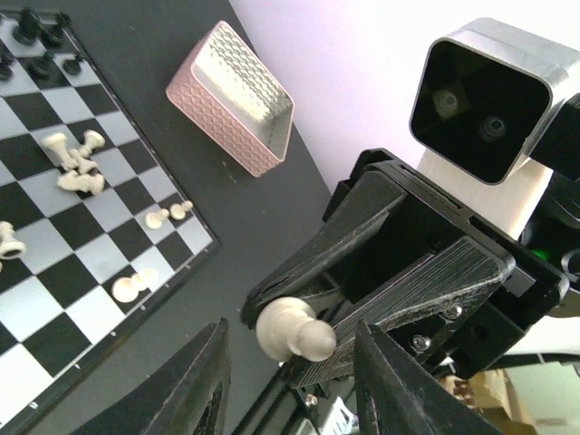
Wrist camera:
What's the depth to point <157, 134> in inches?

Roughly 15.8 in from the viewpoint.

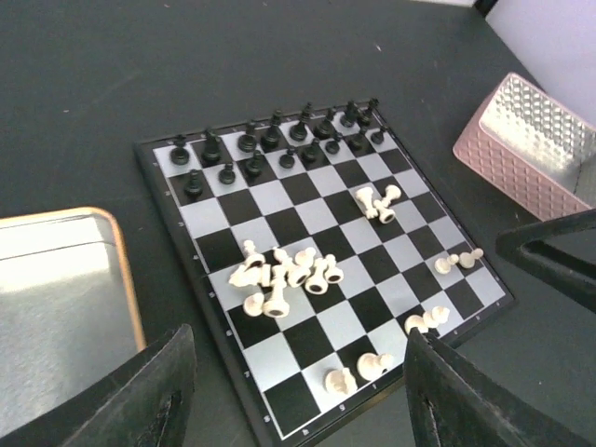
What's the depth to point <568, 171> in inches?

Roughly 20.6 in from the viewpoint.

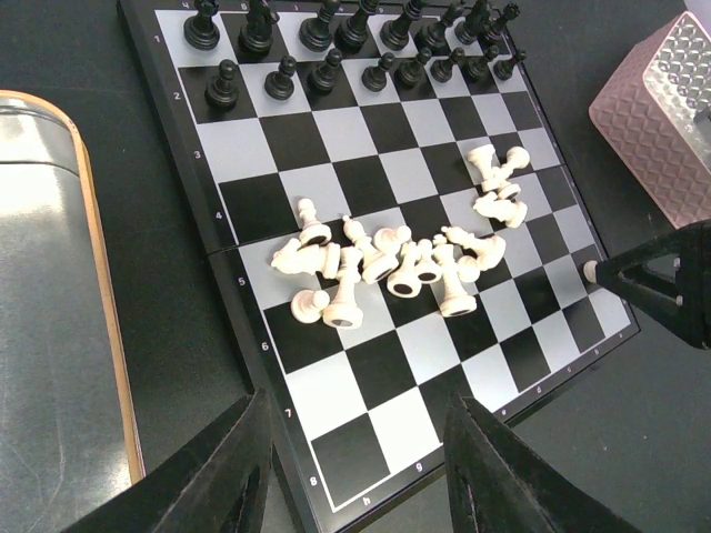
What's the depth to point <307, 309> in inches?

Roughly 7.9 in from the viewpoint.

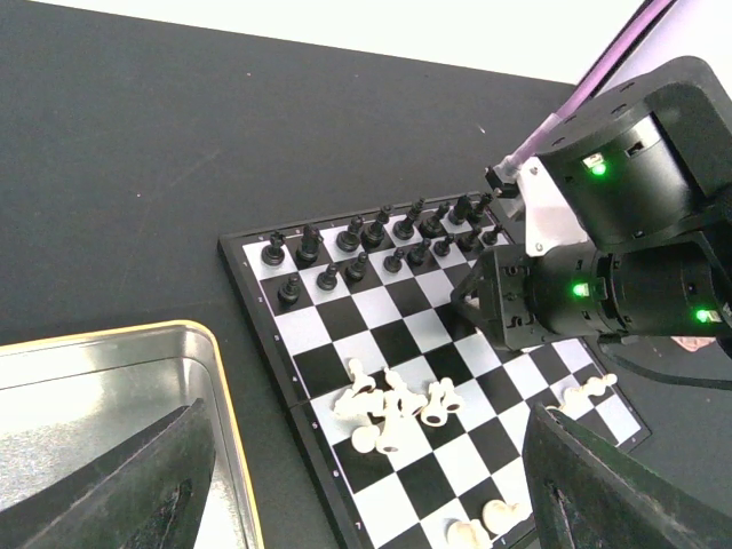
What's the depth to point <434, 164> in inches?

Roughly 19.9 in from the viewpoint.

